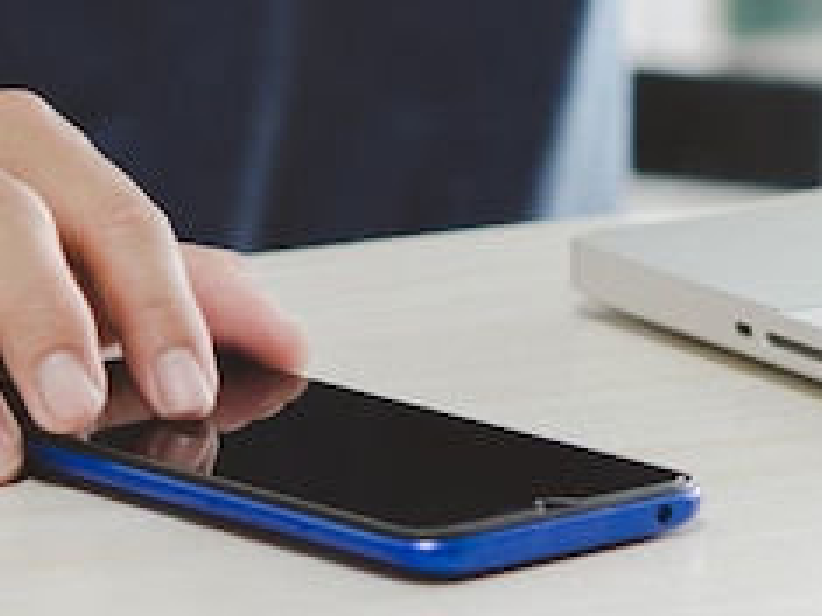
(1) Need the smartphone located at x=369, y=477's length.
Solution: Measured along its longest side, the smartphone located at x=369, y=477 is about 15.4 cm.
